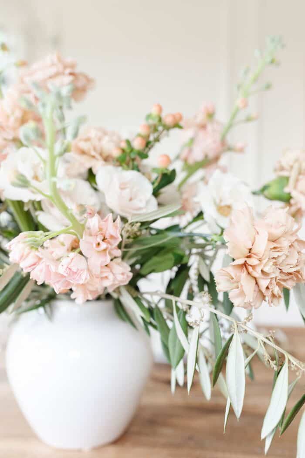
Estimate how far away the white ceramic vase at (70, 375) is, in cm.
61.6
